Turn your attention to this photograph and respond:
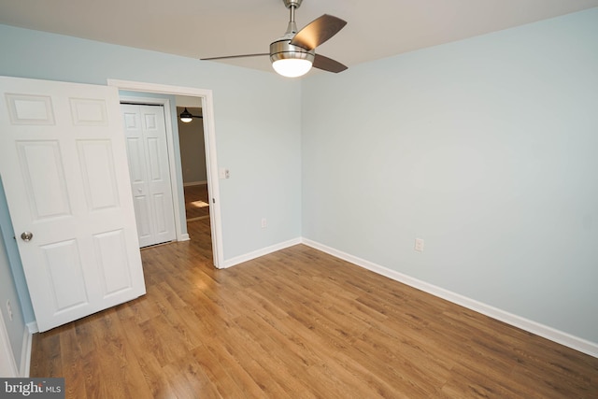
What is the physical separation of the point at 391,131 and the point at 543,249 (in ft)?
5.46

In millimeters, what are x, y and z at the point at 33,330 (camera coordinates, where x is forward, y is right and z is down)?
(2215, -2208, 1086)

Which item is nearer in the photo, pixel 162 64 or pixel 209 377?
pixel 209 377

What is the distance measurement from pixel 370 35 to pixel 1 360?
3.23 meters

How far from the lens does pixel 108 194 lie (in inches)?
95.4

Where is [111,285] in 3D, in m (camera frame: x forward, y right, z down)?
(2.54, -1.79, 0.82)

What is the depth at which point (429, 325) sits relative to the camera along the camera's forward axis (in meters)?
2.33

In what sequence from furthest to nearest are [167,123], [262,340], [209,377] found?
[167,123] → [262,340] → [209,377]

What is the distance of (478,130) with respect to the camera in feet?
7.57

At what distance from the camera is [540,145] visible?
6.70ft

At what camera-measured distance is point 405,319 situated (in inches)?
95.3

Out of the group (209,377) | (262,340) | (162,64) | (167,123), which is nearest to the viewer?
(209,377)

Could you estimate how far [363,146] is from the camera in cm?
319

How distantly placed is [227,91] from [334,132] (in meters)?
1.40

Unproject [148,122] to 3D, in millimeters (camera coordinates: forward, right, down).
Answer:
(3867, -2188, -1111)

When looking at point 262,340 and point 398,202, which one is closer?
point 262,340

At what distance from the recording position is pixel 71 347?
2.08 m

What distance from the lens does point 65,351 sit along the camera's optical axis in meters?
2.03

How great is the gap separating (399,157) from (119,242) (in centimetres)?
295

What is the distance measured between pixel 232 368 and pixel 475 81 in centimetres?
299

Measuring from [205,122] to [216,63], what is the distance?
2.16 feet

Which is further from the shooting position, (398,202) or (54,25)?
(398,202)

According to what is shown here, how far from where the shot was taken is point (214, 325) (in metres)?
2.34
